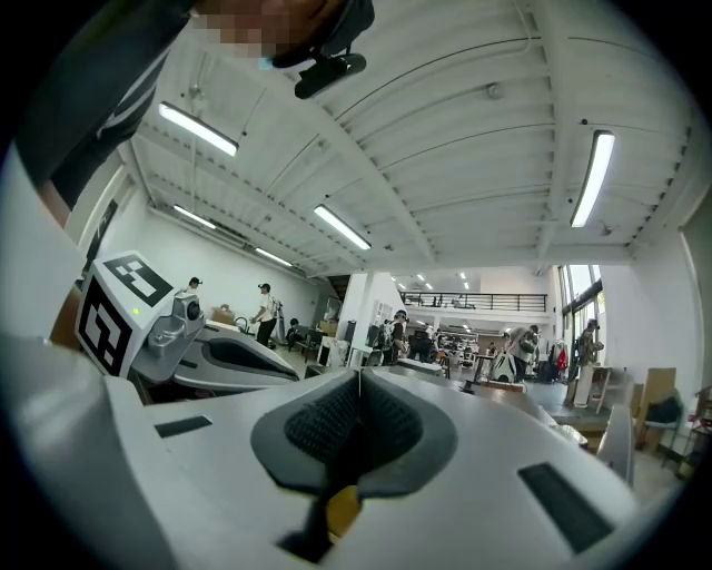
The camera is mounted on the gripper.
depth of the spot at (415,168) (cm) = 164.9
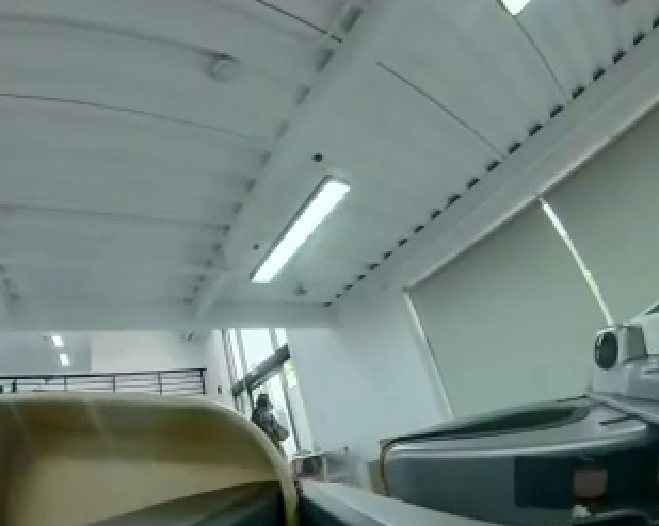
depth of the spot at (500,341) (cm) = 299.6
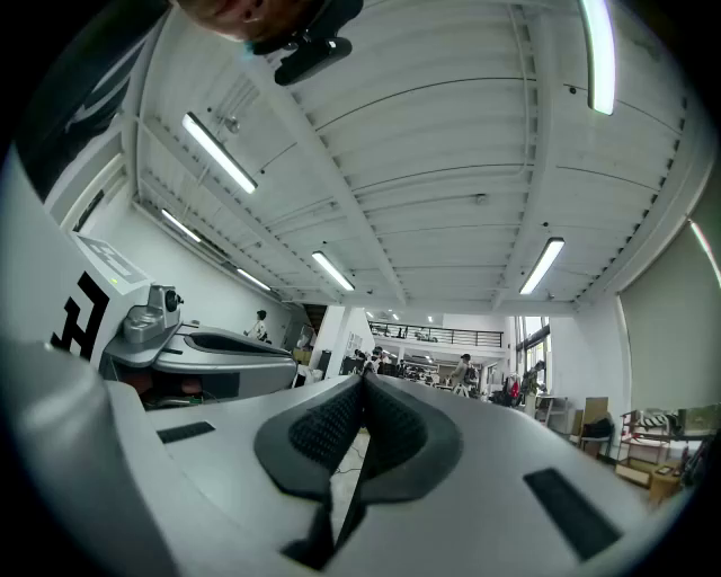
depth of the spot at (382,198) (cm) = 186.3
